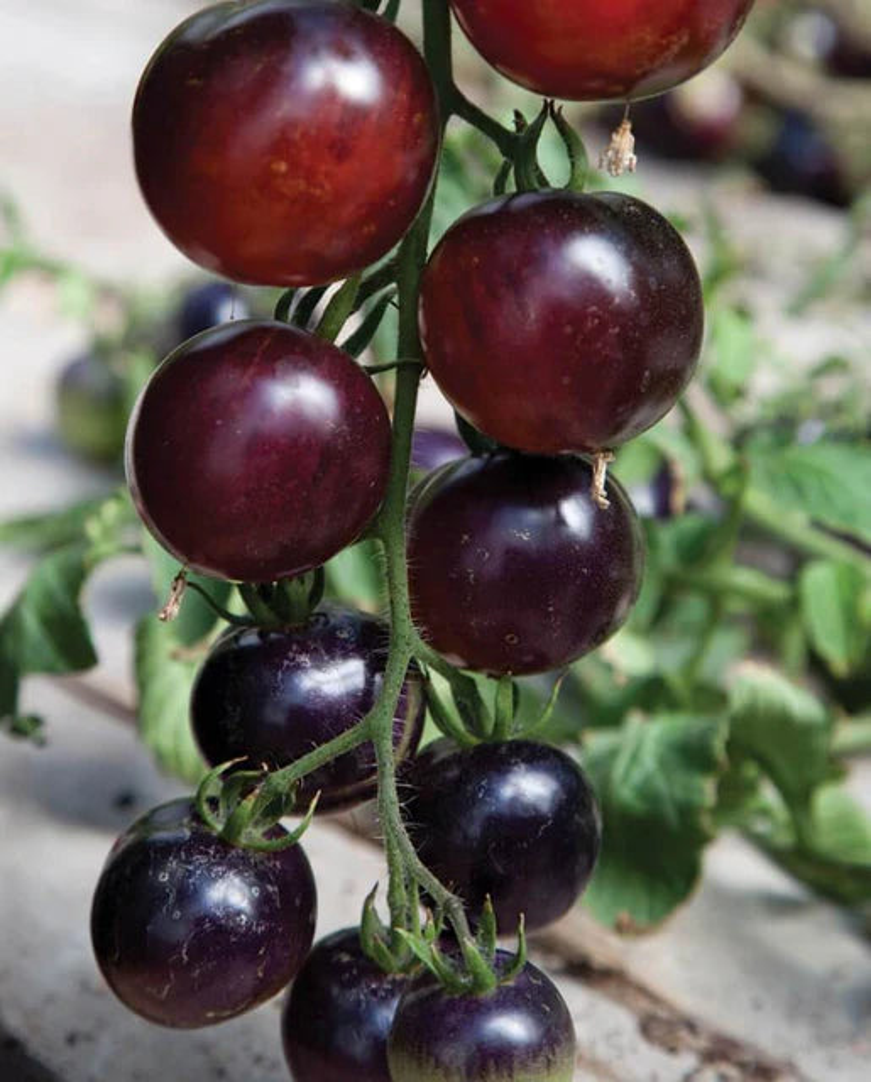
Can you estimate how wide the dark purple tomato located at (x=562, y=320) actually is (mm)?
30 mm.
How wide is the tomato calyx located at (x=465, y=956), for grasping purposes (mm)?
15 mm.
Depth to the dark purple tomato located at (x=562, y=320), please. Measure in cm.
26.4 cm.
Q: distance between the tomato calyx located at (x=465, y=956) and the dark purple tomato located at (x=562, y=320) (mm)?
71 mm.
